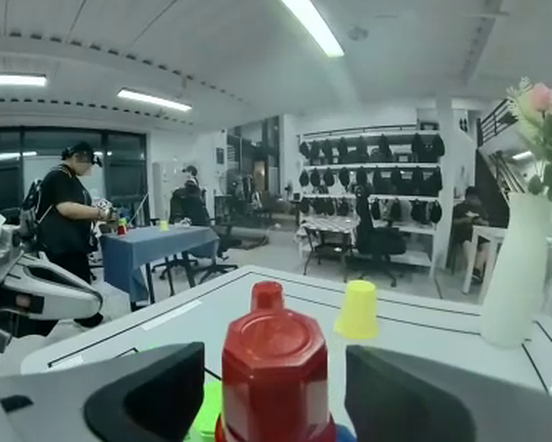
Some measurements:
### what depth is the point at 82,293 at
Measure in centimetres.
17 centimetres.

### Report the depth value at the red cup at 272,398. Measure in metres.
0.07 metres.

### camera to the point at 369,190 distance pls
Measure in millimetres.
2797 millimetres.

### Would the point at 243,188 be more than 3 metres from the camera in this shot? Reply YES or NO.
YES.

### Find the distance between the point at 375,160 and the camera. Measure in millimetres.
2795 millimetres.

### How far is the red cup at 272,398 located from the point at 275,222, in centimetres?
494 centimetres.

